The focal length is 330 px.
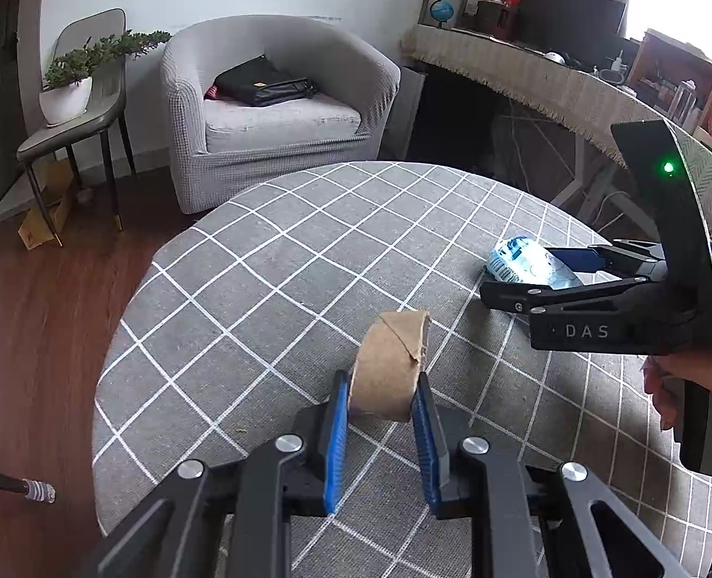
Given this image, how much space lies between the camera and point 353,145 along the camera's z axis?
98.7cm

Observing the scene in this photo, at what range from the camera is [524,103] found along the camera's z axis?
0.828 meters

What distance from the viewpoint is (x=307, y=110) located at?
2.896 ft

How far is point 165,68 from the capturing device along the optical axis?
605 mm

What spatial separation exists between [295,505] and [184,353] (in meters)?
0.117

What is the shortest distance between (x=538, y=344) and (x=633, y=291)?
0.184 feet

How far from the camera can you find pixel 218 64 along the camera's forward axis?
95.5 cm

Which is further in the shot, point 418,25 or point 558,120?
point 418,25

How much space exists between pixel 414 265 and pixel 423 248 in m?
0.021

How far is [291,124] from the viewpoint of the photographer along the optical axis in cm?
84.3

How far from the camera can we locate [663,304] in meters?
0.097

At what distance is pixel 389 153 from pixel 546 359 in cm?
155.9

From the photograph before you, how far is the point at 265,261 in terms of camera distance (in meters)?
0.203

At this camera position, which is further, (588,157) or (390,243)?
(588,157)

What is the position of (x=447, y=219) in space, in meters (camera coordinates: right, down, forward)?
(0.077, -0.059, 0.268)

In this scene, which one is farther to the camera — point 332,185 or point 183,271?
point 332,185

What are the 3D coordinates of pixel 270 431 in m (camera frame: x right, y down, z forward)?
(-0.038, 0.062, 0.132)

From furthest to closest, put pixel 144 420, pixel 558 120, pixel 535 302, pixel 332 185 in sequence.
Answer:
1. pixel 558 120
2. pixel 332 185
3. pixel 535 302
4. pixel 144 420

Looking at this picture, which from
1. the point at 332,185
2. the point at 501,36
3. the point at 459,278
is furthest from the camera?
the point at 501,36

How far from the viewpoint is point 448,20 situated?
3.746 ft

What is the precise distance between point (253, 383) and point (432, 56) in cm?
150.4

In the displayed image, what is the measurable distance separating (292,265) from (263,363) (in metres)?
0.071

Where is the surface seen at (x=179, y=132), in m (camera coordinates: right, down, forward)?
(-0.455, -0.396, 0.691)
